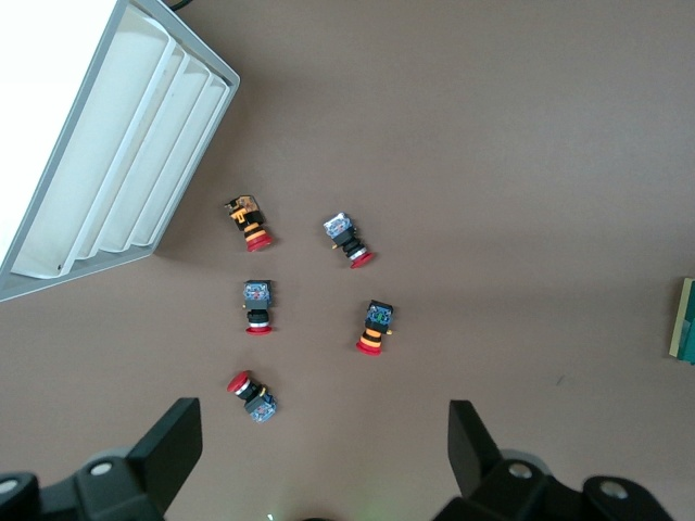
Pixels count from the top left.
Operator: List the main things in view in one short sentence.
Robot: There are five small components with red round ends, a white tray-like object with a grey rim, a teal object at the right edge, and black gripper fingers on a plain surface.
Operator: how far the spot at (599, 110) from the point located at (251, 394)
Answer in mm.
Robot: 650
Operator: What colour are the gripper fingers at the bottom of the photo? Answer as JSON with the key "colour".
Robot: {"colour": "black"}
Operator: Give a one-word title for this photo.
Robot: Workspace
